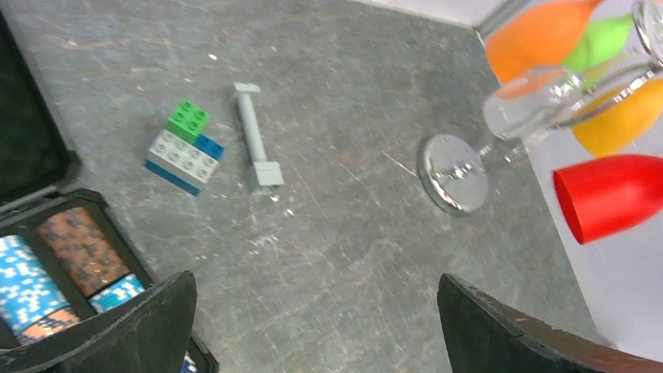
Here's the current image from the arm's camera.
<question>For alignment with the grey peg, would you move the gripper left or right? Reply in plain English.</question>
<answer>Left, no doubt.</answer>
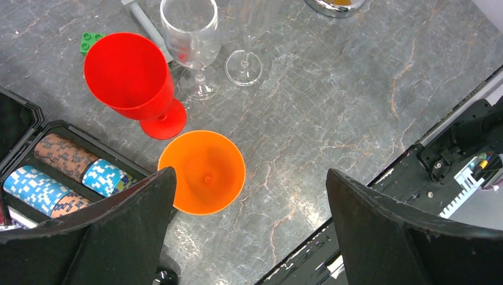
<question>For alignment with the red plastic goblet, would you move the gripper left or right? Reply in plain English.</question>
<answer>Left, no doubt.</answer>
